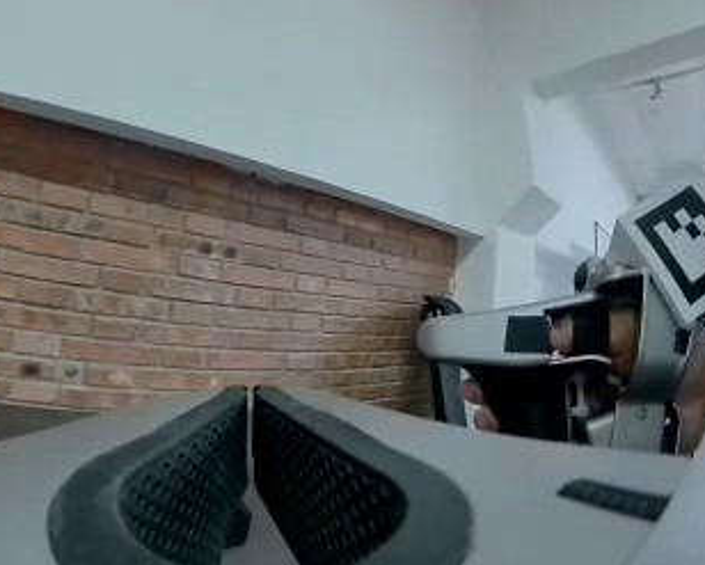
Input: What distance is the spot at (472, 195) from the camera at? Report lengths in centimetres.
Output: Depth: 141.3 centimetres.
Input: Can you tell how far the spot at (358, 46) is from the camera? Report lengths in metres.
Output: Roughly 0.980 metres.
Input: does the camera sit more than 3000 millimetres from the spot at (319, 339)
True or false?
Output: False
